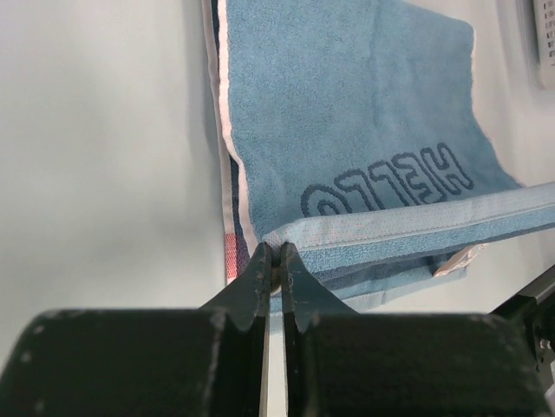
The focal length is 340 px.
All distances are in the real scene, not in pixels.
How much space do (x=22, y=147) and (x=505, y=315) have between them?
44.5 centimetres

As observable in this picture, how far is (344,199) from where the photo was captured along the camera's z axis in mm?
220

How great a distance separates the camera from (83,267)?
0.544ft

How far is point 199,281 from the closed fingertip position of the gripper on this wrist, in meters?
0.07

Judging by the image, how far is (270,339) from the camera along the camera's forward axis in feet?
0.70

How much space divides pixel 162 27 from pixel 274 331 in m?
0.19

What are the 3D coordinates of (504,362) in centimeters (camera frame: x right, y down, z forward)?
(2.1, 1.5, 3.1)

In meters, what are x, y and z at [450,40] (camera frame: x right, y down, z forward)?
(0.154, -0.141, 0.293)

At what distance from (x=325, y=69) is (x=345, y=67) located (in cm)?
1.9

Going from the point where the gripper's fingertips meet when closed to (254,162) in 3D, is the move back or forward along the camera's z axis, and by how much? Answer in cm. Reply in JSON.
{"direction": "forward", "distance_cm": 4.4}

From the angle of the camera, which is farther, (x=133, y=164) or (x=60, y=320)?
(x=133, y=164)

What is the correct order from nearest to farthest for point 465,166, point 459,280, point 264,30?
1. point 264,30
2. point 465,166
3. point 459,280

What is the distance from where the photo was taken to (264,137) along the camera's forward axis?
0.656 ft

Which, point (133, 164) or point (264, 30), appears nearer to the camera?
point (133, 164)

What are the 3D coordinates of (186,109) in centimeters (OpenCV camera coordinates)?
(-5.0, -5.3, 19.3)

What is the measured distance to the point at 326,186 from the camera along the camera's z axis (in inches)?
8.52

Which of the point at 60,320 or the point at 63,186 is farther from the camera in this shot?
the point at 63,186

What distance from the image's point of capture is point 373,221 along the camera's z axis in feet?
0.56

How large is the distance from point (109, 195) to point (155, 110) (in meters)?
0.05

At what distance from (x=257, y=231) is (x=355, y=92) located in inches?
5.12

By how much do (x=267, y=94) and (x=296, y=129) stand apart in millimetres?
27

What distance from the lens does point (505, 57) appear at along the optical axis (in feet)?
1.18

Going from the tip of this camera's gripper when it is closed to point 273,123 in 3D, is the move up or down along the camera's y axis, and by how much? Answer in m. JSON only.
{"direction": "up", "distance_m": 0.066}

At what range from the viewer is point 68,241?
163 mm

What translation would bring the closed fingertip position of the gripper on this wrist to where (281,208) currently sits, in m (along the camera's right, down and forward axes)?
(0.006, -0.015, 0.046)

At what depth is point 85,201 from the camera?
6.57 inches

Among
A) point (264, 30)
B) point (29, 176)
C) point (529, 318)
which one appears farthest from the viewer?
point (529, 318)
